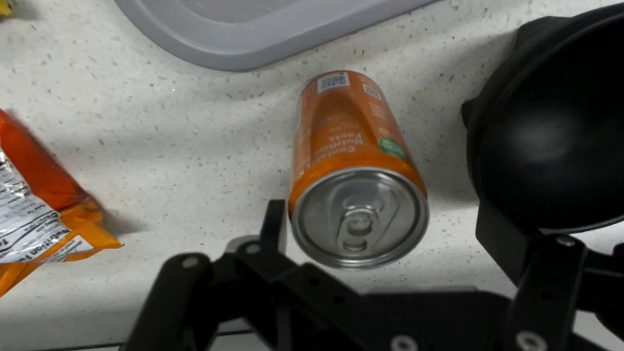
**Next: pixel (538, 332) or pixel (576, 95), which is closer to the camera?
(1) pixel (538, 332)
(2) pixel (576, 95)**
1

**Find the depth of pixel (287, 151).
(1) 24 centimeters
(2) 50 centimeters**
1

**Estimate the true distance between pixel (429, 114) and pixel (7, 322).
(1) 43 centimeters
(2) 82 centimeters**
1

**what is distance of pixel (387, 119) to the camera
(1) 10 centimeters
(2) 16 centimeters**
2

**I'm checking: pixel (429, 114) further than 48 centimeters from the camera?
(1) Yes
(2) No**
2

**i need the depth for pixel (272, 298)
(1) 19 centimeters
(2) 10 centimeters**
2

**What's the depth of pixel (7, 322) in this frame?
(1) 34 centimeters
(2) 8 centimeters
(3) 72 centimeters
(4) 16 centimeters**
1

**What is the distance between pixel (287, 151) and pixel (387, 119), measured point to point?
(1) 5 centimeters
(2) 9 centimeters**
2

